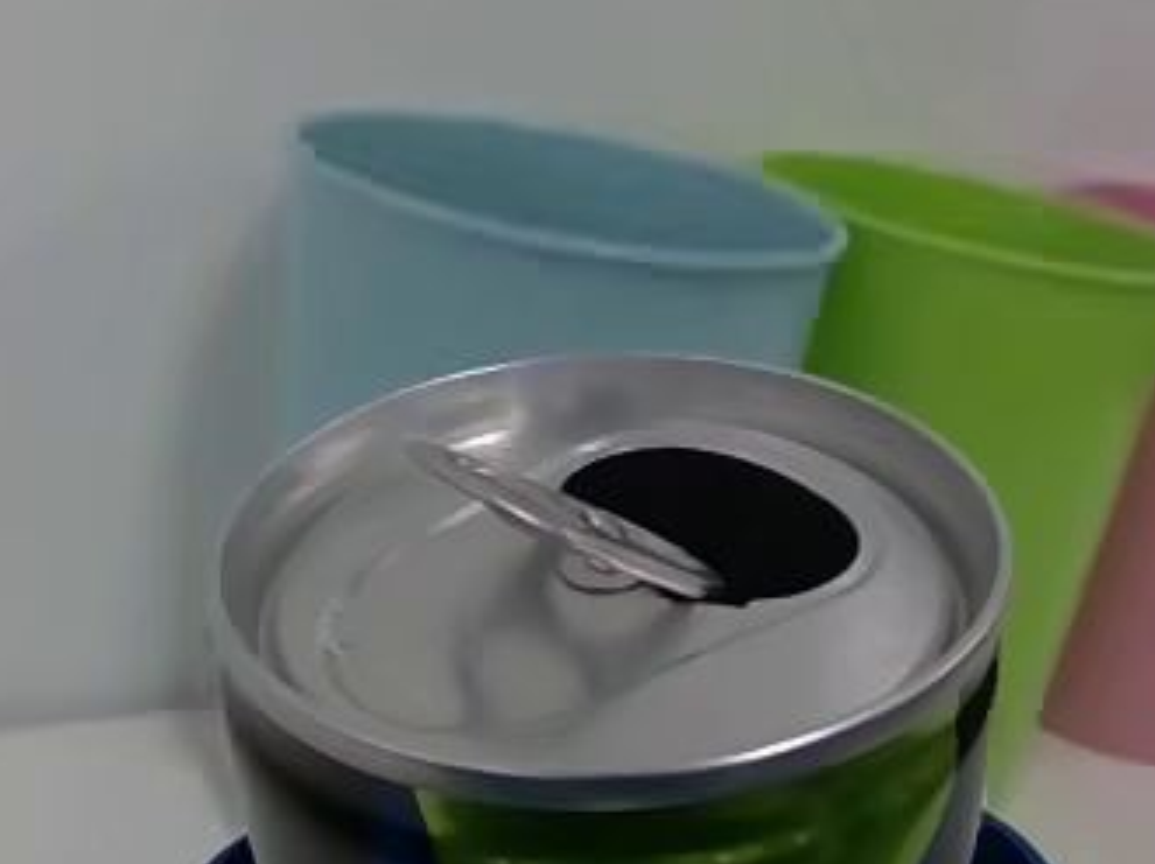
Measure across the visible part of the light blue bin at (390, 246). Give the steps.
Real size ≈ 14.8 cm
Edge pixels: (285, 278), (824, 278)
Apparent size = 824 − 285 = 539 px
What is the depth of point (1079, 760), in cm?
58.2
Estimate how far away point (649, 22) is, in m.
0.494
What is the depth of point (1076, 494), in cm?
46.6
